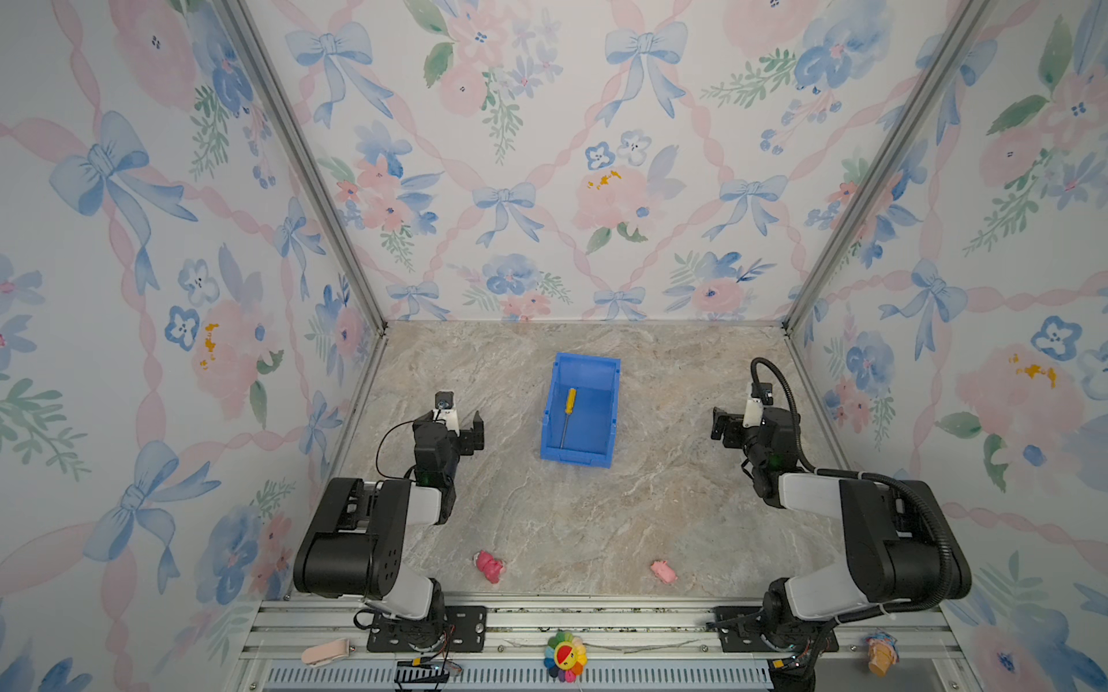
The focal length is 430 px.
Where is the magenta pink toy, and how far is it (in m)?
(493, 569), 0.791 m
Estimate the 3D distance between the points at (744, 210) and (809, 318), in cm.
39.8
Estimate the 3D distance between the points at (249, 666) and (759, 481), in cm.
91.5
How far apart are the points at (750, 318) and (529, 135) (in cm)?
78.9
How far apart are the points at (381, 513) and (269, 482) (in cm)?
46.1
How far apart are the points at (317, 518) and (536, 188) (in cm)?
77.4
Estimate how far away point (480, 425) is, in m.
0.871
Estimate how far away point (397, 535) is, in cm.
49.0
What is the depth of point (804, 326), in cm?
120.9
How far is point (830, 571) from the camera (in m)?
0.564
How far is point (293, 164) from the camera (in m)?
0.869
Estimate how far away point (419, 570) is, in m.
0.820
